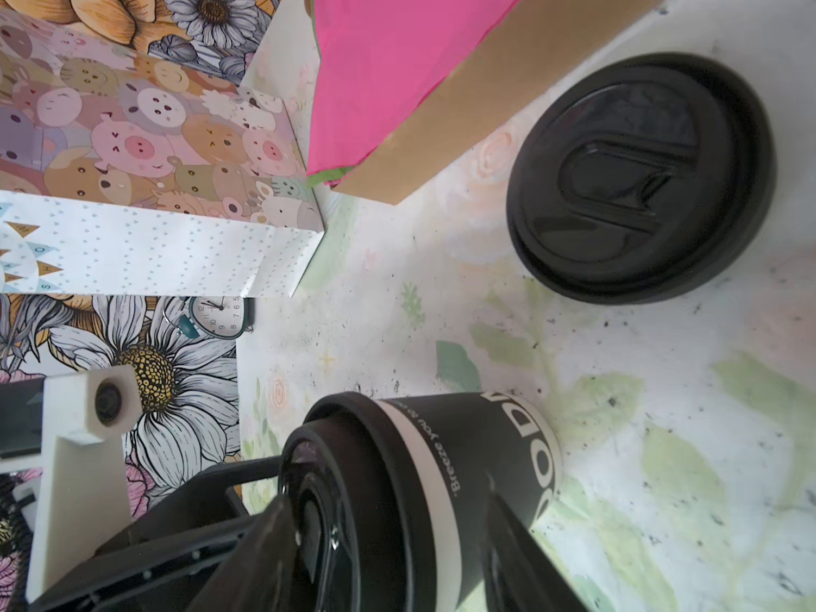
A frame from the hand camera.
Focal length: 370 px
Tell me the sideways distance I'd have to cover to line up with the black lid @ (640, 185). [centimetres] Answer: 9.0 cm right.
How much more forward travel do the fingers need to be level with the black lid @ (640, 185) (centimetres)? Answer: 7.3 cm.
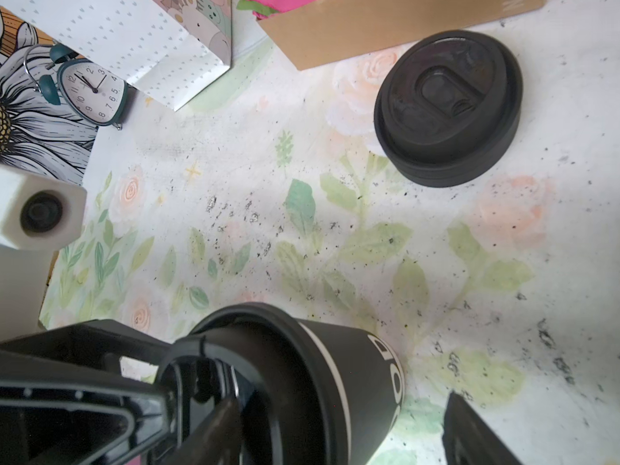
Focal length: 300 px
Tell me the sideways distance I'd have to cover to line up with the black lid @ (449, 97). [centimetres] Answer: 6.2 cm right.
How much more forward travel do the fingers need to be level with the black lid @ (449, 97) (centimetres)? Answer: 13.1 cm.
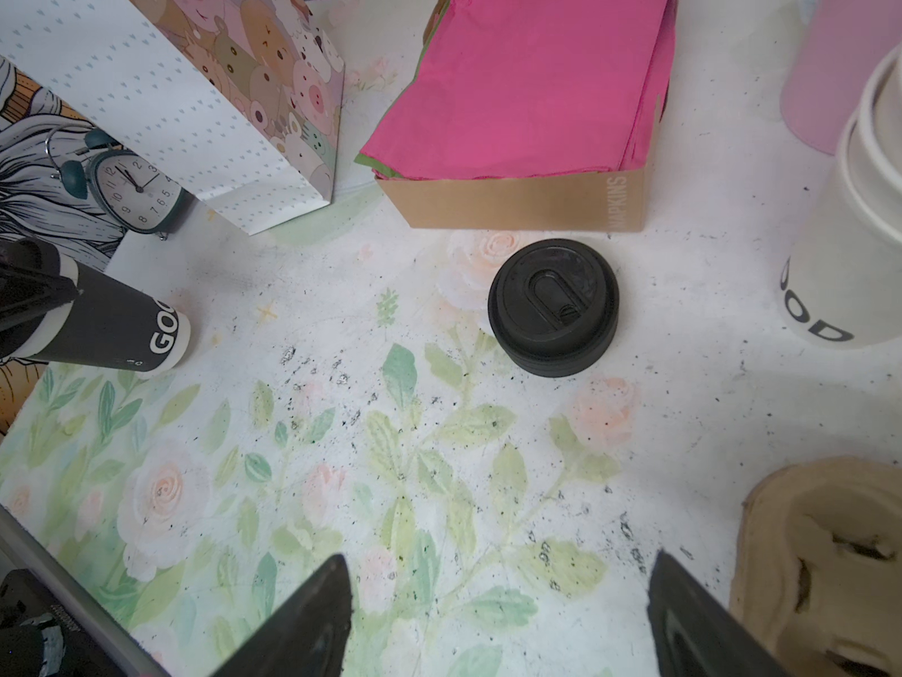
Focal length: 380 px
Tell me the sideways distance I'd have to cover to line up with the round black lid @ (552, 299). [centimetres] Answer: 3.3 cm right.
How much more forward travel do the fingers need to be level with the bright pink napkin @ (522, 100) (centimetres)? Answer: 29.3 cm.
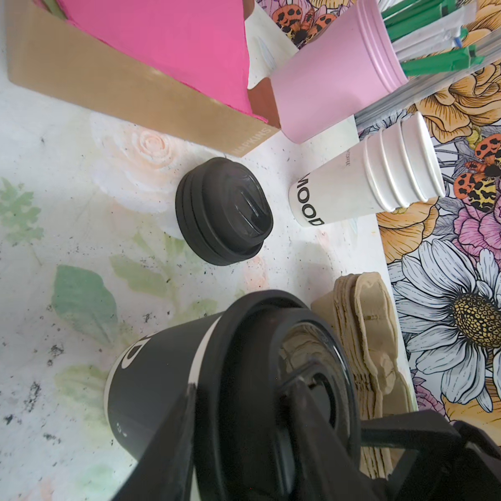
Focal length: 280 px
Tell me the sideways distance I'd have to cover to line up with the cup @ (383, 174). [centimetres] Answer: 14.2 cm right.
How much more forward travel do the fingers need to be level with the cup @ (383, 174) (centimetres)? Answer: 22.5 cm.
